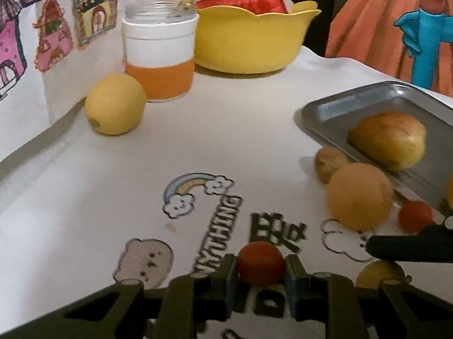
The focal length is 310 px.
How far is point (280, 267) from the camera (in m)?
0.15
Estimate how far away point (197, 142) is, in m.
0.27
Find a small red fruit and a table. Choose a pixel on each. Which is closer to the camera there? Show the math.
Small red fruit: at (259, 263), depth ≈ 15.2 cm
Table: at (130, 189), depth ≈ 21.4 cm
Comparison: 15.2 < 21.4
Closer to the camera: small red fruit
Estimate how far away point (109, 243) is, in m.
0.17
